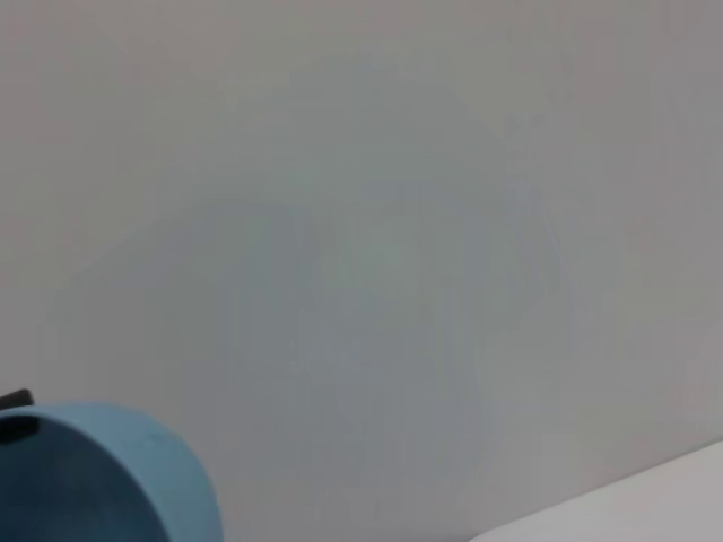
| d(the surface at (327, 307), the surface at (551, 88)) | 226 millimeters |
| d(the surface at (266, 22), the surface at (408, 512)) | 388 millimeters |
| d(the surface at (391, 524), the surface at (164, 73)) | 389 millimeters |
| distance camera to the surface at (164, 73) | 515 millimeters |
